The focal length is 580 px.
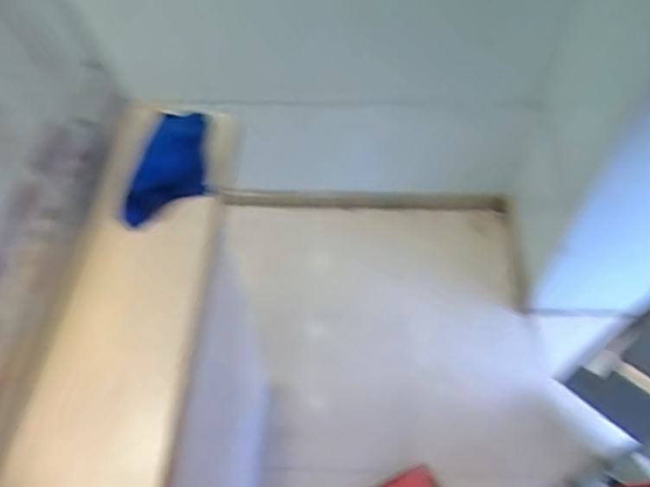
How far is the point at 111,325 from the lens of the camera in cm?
51.6

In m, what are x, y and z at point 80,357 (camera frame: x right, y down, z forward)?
(-0.209, 0.097, 0.500)

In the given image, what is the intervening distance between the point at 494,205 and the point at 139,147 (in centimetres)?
106.0

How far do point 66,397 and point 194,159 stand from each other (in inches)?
9.94

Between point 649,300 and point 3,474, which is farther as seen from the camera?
point 649,300

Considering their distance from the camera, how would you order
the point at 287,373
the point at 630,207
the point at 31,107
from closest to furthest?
the point at 31,107 < the point at 630,207 < the point at 287,373

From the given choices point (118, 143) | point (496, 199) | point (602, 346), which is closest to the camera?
point (118, 143)

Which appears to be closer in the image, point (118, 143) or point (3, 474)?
point (3, 474)

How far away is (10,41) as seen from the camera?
487mm

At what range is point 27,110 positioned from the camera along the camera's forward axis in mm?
500

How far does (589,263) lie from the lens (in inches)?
56.86

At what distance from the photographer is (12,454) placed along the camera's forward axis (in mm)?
456

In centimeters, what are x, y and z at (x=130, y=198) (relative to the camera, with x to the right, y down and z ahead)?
(-19.5, -4.6, 58.8)

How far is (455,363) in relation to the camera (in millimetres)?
1459

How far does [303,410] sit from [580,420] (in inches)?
27.52

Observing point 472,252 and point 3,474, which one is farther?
point 472,252

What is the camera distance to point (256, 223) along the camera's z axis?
4.999 ft

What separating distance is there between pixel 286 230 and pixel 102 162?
37.25 inches

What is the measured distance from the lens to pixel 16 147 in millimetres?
486

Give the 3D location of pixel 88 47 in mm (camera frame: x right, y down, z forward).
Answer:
(-236, -195, 584)

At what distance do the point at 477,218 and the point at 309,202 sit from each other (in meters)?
0.43

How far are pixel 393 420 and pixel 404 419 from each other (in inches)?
1.17

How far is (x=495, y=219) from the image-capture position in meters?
1.47
